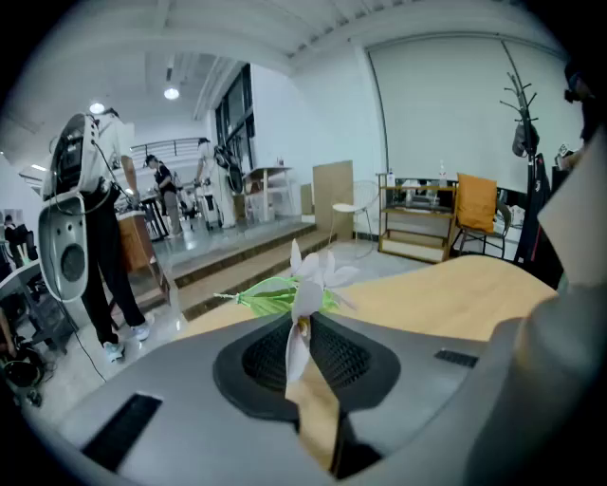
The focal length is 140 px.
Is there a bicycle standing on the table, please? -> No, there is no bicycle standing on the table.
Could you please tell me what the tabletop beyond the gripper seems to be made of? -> It seems to be made of light-coloured wood, or something with a wood-like finish.
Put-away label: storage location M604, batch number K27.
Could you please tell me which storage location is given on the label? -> The storage location given on the label is M604.
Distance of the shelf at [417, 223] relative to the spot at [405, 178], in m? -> 0.54 m
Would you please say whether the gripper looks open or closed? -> I'm afraid I can't tell for certain from this view, as the gripper's jaws aren't clearly visible.
